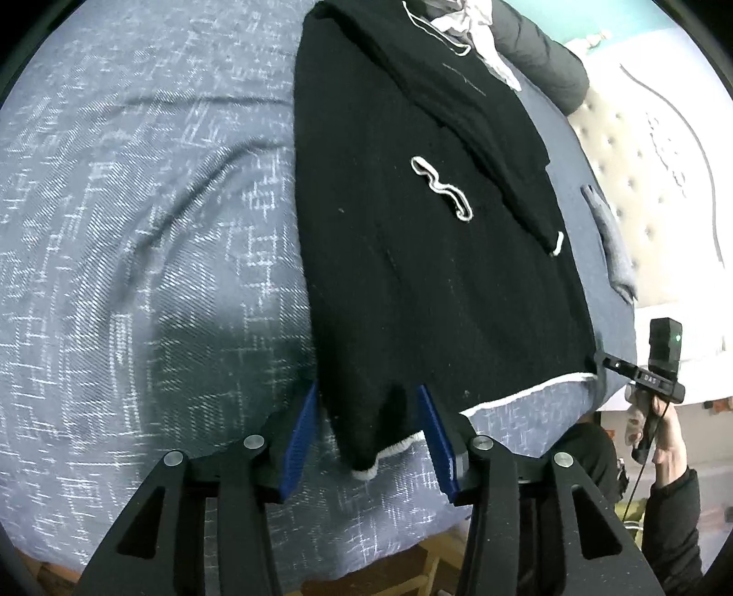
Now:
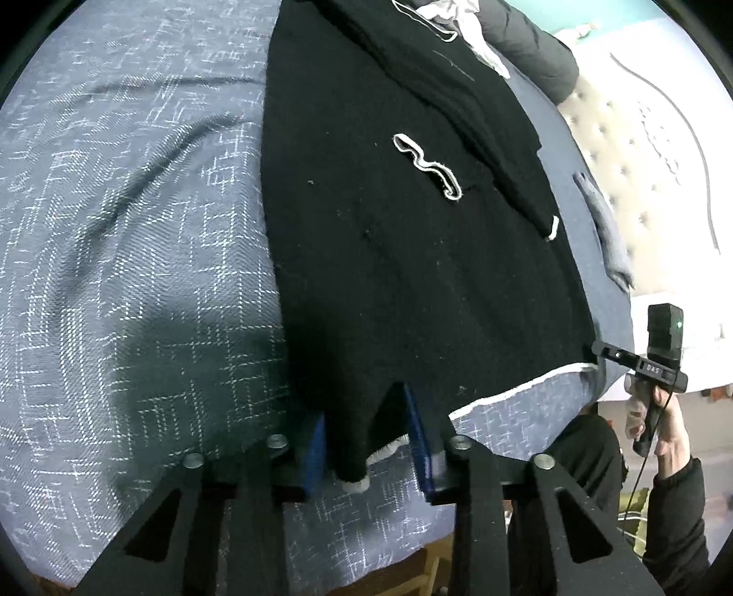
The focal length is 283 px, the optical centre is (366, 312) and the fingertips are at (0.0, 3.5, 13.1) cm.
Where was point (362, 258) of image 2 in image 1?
[384, 278]
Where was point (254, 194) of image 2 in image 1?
[292, 218]
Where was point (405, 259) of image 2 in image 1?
[421, 278]
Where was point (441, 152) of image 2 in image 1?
[454, 173]
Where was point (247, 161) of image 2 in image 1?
[284, 187]
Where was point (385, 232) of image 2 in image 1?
[404, 254]
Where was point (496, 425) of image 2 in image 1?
[497, 428]
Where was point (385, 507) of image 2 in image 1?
[397, 497]
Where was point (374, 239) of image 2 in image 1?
[395, 260]
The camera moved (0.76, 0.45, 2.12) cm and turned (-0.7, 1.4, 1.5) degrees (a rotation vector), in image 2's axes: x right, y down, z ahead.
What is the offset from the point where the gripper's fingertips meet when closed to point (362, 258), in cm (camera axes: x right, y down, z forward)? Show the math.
In image 1: (384, 278)
Lens distortion: small
Without the rotation = (384, 278) rotated by (0.7, -1.4, -1.5) degrees = (376, 274)
Disparity in y = 274 − 258 = 16 px
Pixels from centre = 274 − 312 = -38 px
Depth = (focal length × move down − pixels from centre × move ahead) / disparity = (283 × 0.45 − (-38) × 2.12) / 16 = (127.35 − (-80.56)) / 16 = 207.91 / 16 = 13.0 cm
Right of the camera = (x − centre x) × depth / focal length = (362 − 366) × 13.0 / 283 = -0.2 cm
Down from the camera = (y − centre y) × depth / focal length = (258 − 312) × 13.0 / 283 = -2.5 cm
Offset = (right, down, depth) − fingertips = (-0.2, -2.5, 13.0) − (0.0, 3.5, 13.1) = (-0.2, -6.0, -0.1) cm
Between the fingers? no
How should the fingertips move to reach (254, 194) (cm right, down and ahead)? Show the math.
In image 1: (292, 218)
Lens distortion: too large to triangulate
Estimated depth ≈ 11.5 cm
Right of the camera ≈ -5.2 cm
Down from the camera ≈ -5.5 cm
Offset = (right, down, depth) − fingertips = (-5.2, -5.5, 11.5) − (0.0, 3.5, 13.1) = (-5.2, -9.0, -1.6) cm
Between the fingers? no
